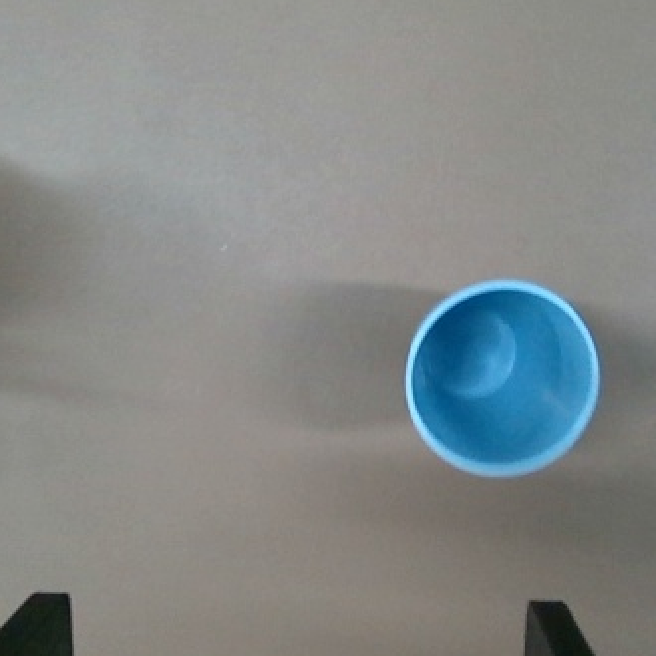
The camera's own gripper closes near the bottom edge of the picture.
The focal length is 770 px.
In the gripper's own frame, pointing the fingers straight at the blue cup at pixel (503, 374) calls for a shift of 94 mm to the right and 28 mm up.
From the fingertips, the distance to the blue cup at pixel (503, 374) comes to 273 mm.
